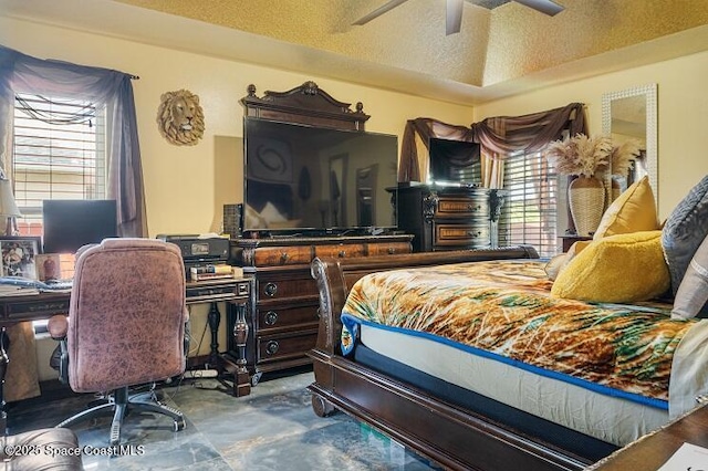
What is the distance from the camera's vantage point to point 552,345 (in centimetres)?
145

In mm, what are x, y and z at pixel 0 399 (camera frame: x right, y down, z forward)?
(-1847, 858, 2484)

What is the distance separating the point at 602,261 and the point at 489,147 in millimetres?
4130

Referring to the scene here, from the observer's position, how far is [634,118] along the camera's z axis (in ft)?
14.1

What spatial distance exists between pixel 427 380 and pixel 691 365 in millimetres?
1027

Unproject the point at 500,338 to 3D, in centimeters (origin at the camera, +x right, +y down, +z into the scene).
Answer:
(49, 35, 161)

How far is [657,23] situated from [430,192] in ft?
7.10

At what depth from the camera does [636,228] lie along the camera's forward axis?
6.01 ft

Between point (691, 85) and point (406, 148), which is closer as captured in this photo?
point (691, 85)

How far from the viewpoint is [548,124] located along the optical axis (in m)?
4.81

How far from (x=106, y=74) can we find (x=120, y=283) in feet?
6.04

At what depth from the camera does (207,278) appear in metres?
3.15

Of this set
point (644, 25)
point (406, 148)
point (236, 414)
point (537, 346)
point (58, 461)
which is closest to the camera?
point (58, 461)

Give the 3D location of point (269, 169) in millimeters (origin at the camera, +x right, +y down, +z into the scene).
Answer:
(-673, -523, 3779)

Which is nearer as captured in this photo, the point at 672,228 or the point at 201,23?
the point at 672,228

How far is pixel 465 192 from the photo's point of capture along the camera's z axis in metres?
4.70

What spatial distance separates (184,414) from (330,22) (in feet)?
9.97

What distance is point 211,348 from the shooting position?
3.79 meters

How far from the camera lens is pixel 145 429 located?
104 inches

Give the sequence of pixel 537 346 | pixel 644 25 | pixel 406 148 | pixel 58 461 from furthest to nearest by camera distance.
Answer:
pixel 406 148 > pixel 644 25 > pixel 537 346 > pixel 58 461

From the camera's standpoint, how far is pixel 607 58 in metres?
4.07

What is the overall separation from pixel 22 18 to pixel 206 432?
2912 mm

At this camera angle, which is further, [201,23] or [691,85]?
[691,85]
